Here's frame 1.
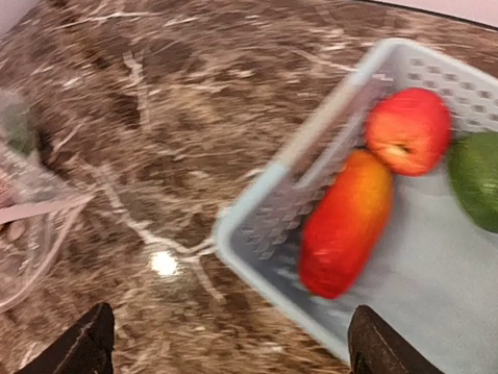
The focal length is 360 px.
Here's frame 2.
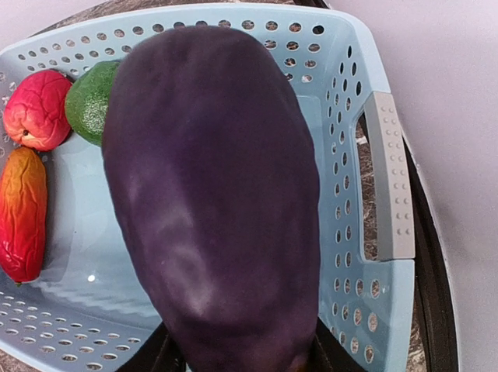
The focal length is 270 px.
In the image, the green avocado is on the left.
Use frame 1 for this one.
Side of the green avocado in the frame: right.
